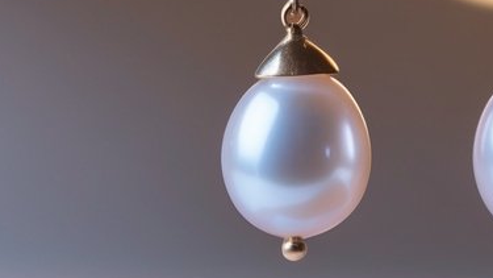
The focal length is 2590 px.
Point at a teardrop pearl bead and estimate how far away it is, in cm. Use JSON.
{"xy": [296, 154], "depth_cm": 17.3}
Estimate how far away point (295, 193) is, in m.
0.173
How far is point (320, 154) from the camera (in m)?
0.173
